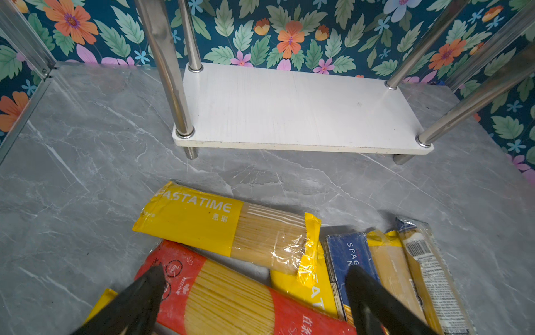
Operator: Depth of the yellow PASTATIME bag near <190, 217> from the viewer? No need to be exact.
Robot: 28 cm
Operator: Please tell me how long the yellow PASTATIME bag near <190, 217> is. No need to be exact.
Robot: 14 cm
Operator: i need the depth for the yellow-ended spaghetti bag near <260, 235>
No need to be exact.
Robot: 27 cm
